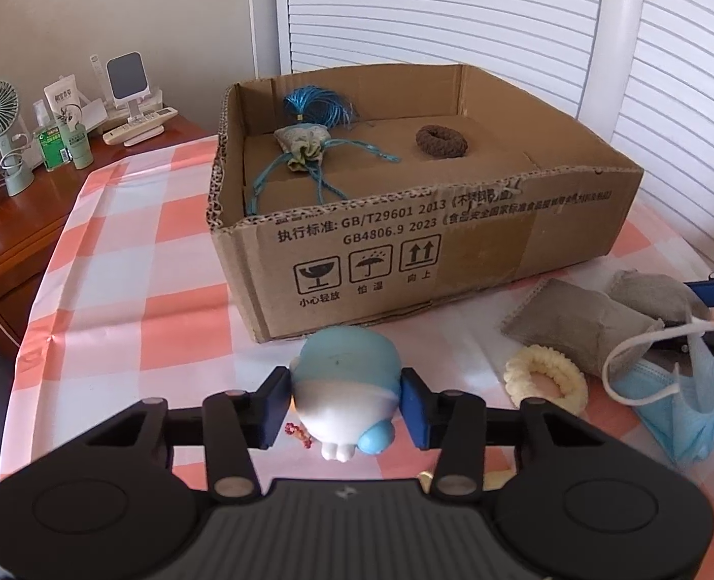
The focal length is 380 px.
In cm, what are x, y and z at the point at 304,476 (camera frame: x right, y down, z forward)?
(-2.2, 8.1, 14.9)

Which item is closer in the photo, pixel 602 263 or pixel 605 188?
pixel 605 188

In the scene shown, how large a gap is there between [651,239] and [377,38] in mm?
587

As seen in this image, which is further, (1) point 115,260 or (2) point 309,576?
(1) point 115,260

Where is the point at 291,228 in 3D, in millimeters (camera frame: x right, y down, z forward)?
(-25, -24, 143)

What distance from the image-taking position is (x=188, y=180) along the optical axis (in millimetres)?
311

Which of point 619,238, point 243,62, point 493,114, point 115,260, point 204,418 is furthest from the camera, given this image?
point 243,62

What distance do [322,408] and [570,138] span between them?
264 millimetres

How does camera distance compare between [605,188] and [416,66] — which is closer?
[605,188]

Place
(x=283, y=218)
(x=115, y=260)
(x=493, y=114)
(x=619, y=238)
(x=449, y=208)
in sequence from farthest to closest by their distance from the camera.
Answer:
(x=493, y=114) → (x=619, y=238) → (x=115, y=260) → (x=449, y=208) → (x=283, y=218)

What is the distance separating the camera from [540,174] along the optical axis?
0.16 m

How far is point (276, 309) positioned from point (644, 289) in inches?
8.98

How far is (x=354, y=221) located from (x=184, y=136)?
1.664 feet

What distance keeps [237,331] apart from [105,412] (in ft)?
0.29

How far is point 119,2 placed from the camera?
502 millimetres

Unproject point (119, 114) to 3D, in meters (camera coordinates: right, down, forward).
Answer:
(-0.456, -0.340, 0.567)

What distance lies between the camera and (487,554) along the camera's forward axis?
4.2cm

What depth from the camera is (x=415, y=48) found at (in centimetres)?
55.3

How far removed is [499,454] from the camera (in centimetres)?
15.2

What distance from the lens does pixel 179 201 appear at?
0.948 ft

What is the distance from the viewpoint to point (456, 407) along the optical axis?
0.10 m

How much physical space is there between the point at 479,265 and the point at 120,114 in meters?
0.72

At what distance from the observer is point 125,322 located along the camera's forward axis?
0.20m
